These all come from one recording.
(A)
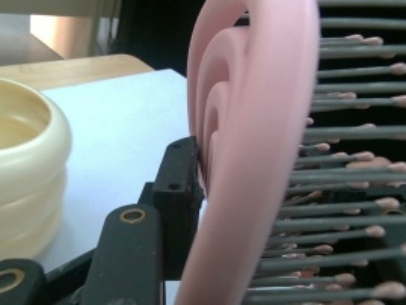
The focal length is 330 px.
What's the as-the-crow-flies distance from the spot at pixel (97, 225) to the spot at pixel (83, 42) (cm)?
174.0 cm
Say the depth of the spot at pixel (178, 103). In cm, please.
48.8 cm
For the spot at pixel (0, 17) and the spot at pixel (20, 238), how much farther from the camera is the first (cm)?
193.4 cm
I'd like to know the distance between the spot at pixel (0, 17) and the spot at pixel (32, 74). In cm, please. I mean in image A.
213.3 cm
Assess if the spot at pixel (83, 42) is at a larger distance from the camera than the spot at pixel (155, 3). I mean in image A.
yes
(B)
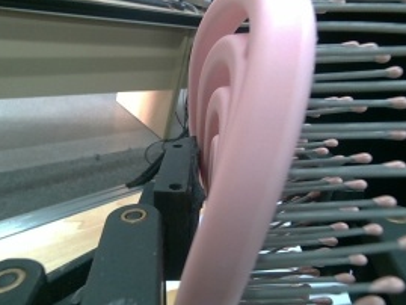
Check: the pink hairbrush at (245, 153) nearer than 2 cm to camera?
no
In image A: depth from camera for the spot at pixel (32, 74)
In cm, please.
46.1 cm
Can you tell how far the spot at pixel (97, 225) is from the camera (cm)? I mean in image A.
27.4 cm
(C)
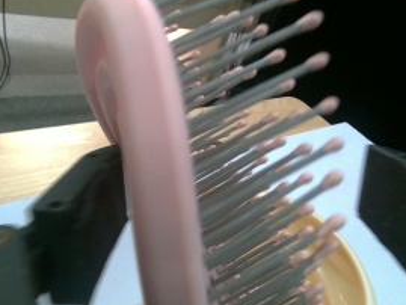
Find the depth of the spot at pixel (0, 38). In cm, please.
123.3 cm
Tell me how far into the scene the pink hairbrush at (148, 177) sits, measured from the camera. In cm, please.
5.2 cm
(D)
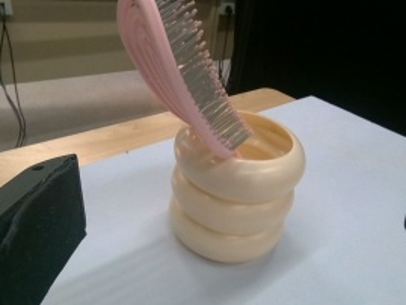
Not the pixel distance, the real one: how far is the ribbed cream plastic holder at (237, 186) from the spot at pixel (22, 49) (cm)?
138.8 cm
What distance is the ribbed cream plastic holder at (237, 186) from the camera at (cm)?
22.4 cm
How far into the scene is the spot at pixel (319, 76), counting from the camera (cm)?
124.9 cm
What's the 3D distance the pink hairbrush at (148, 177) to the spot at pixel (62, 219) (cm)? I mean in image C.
2.3 cm
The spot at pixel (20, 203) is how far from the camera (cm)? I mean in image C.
24.4 cm
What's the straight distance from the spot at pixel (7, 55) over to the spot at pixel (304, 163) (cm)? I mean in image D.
138.3 cm
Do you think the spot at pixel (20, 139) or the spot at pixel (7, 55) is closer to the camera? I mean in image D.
the spot at pixel (7, 55)
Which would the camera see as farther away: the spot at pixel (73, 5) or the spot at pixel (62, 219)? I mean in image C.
the spot at pixel (73, 5)
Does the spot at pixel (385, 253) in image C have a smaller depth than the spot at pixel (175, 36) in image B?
yes
